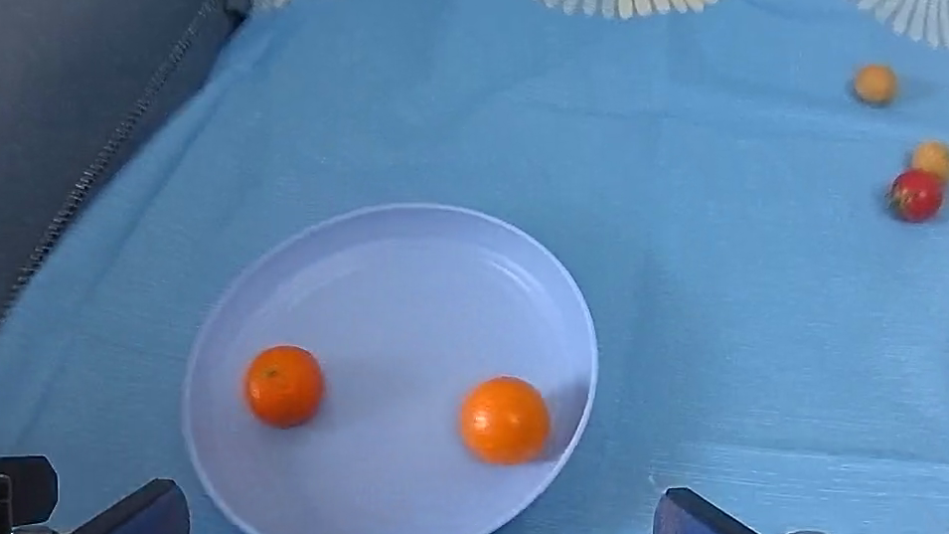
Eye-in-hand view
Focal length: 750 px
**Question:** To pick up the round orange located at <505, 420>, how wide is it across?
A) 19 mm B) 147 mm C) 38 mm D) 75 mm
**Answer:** C

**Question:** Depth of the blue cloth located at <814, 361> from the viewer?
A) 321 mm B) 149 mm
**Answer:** A

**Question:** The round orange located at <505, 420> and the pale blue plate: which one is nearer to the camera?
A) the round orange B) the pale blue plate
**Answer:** A

